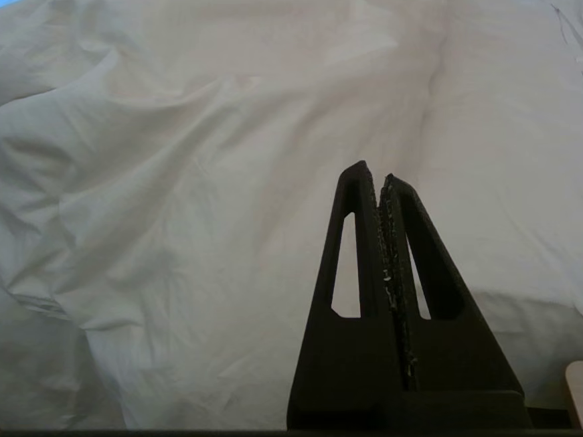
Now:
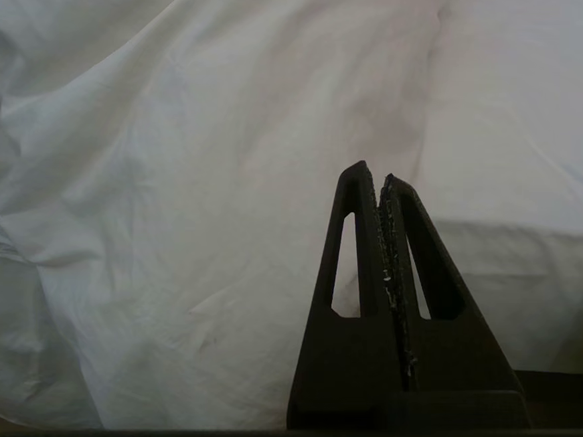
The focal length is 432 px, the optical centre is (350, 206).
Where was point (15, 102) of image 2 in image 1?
[69, 198]
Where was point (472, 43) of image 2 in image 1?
[463, 106]
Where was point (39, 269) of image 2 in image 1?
[87, 332]
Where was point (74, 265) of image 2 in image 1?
[117, 332]
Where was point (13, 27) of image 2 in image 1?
[70, 140]
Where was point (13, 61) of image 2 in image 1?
[67, 168]
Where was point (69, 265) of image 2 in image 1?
[112, 331]
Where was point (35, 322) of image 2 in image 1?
[74, 367]
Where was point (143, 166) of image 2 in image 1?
[177, 255]
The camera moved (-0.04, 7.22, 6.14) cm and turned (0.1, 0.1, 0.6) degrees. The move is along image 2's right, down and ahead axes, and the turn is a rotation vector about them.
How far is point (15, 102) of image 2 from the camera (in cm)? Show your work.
Same point in image 1: (69, 198)
Lens distortion: too large to triangulate
Estimated depth ≈ 31.0 cm
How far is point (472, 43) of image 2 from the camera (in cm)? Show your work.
Same point in image 1: (463, 106)
Lens distortion: small
Without the rotation = (463, 106) rotated by (-0.1, -0.1, -0.6) degrees = (461, 106)
Shift in y = 106 − 43 = 63 px
Pixels from centre = 106 − 206 = -100 px
Depth = (focal length × move down − pixels from centre × move ahead) ÷ shift = (432 × 7.22 − (-100) × 6.14) ÷ 63 = (3119.04 − (-614)) ÷ 63 = 3733.04 ÷ 63 = 59.3 cm
